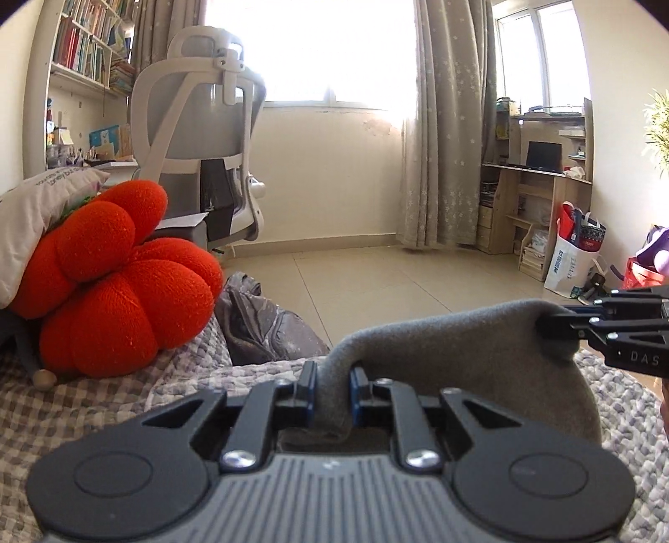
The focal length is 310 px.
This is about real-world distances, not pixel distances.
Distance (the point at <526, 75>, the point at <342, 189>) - 1.95 m
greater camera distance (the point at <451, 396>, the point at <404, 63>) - the point at <404, 63>
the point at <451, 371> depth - 0.16 m
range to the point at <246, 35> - 1.60 m
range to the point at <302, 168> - 2.10 m
